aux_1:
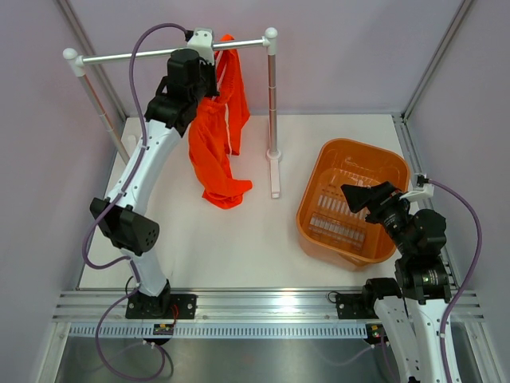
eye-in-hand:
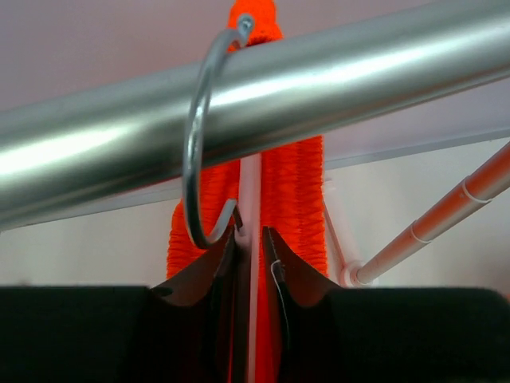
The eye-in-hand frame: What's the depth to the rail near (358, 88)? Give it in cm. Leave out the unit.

9.7

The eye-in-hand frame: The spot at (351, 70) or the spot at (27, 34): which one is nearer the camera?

spot at (351, 70)

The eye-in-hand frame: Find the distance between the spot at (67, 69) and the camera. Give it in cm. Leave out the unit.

33.7

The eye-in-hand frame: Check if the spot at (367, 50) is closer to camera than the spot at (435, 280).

yes

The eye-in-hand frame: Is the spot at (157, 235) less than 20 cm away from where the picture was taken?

no

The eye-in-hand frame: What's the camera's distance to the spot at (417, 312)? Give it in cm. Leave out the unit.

3.3

